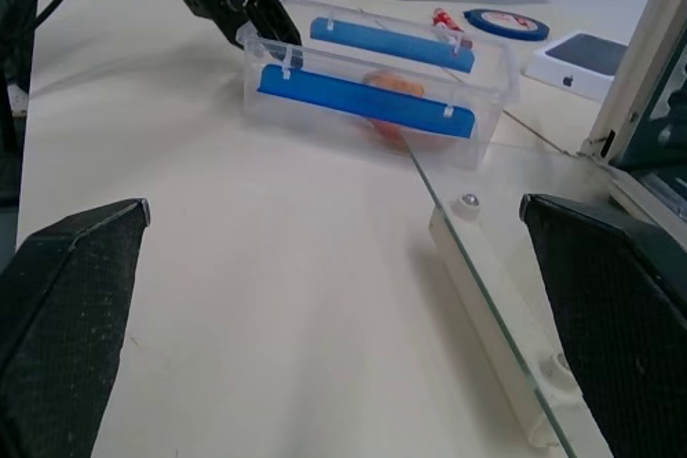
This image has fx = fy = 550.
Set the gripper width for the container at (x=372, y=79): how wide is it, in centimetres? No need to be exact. About 17 centimetres.
